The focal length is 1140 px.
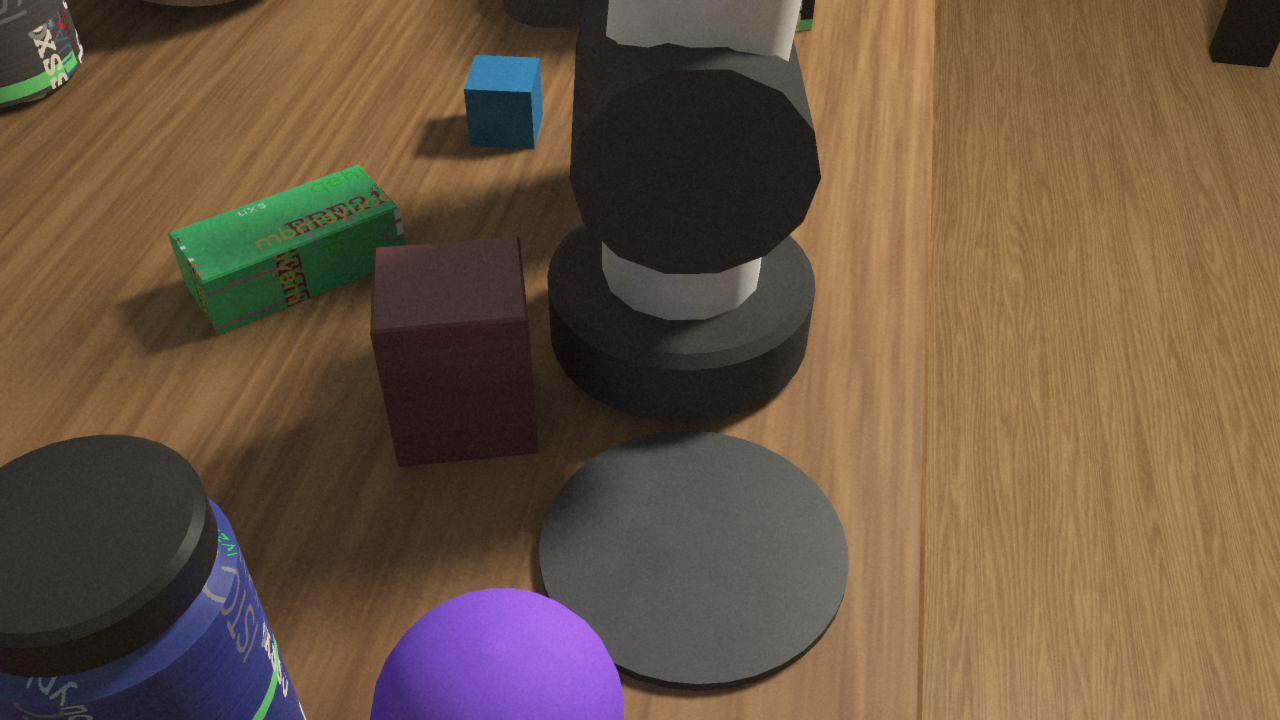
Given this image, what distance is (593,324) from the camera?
0.41 meters

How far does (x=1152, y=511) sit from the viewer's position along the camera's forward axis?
1250 mm

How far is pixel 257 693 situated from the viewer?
0.28 meters

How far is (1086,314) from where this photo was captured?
1.48 metres

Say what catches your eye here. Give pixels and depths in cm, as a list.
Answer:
- cube (504, 102): 53.4 cm
- box (286, 247): 45.1 cm

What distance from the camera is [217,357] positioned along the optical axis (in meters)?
0.45

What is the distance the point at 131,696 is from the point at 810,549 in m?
0.21

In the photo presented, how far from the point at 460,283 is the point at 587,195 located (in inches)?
2.12

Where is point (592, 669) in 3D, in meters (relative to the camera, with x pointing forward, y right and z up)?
(0.288, -0.012, -0.078)

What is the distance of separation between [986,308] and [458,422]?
1210 millimetres

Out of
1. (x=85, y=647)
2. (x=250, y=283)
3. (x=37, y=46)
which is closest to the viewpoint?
(x=85, y=647)

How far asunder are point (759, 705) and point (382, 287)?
0.585ft

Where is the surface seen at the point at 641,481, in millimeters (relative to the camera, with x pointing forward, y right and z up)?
(398, 1, -42)

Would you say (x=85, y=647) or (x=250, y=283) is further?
(x=250, y=283)

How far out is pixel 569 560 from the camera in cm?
37.4

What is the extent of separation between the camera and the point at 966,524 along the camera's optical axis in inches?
48.58

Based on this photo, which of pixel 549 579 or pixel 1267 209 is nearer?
pixel 549 579

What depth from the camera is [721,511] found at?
1.277ft
